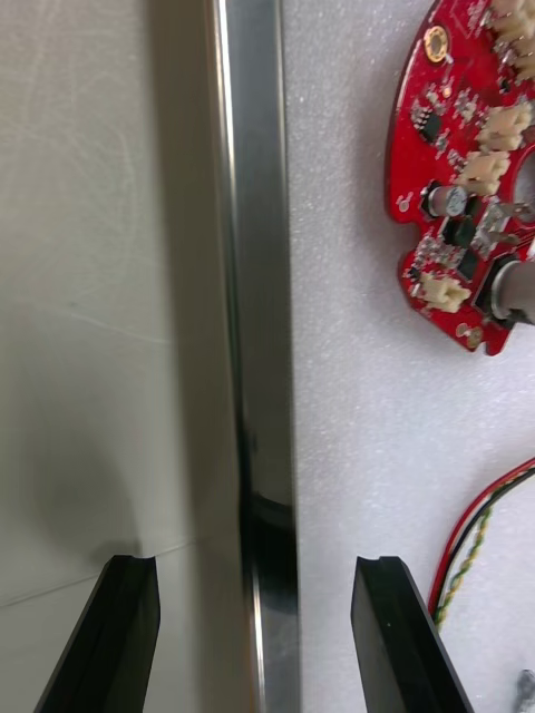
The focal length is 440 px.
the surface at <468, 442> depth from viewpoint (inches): 6
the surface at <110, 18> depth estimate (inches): 3
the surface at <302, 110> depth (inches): 4
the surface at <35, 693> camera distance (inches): 4
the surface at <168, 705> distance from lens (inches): 5
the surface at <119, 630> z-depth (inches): 3
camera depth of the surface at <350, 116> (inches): 4
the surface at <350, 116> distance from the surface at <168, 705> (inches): 7
